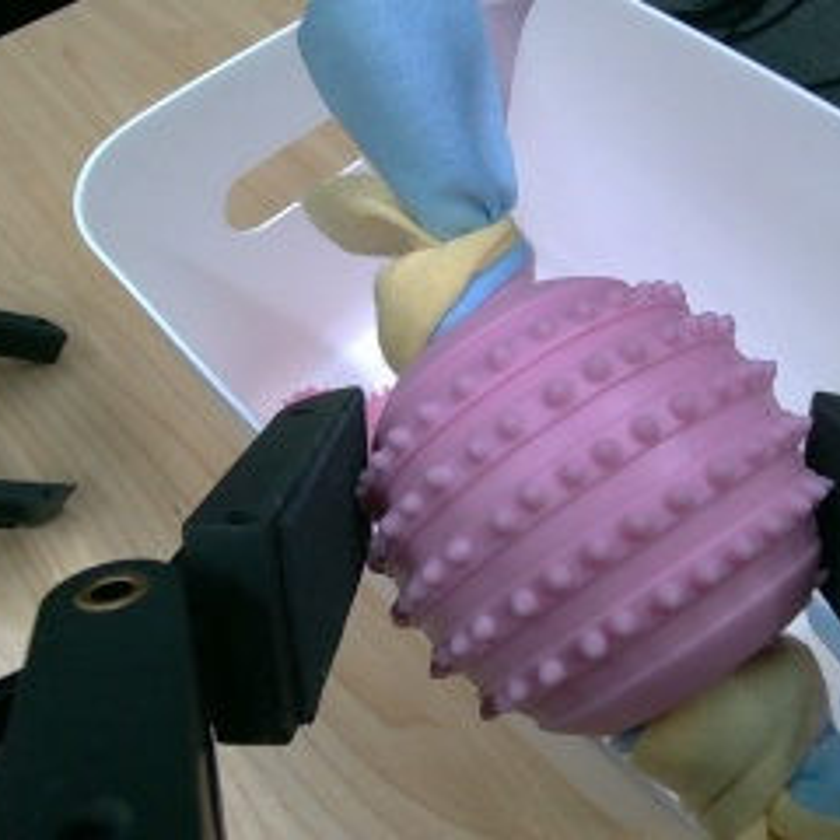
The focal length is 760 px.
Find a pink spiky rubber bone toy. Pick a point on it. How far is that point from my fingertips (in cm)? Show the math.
Where the fingertips would meet: pixel (584, 463), depth ≈ 11.2 cm
Pink spiky rubber bone toy: pixel (589, 484), depth ≈ 7.9 cm
Ahead = object depth - fingertip depth = 7.9 - 11.2 = -3.3 cm
Right of the fingertips ≈ -0.2 cm
Down from the fingertips ≈ 0.0 cm
Distance = √(ahead² + right² + down²) = √((-3.3)² + (-0.2)² + 0.0²) = 3.3 cm
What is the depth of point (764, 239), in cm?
27.1
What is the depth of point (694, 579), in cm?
7.7
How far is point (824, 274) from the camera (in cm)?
26.1
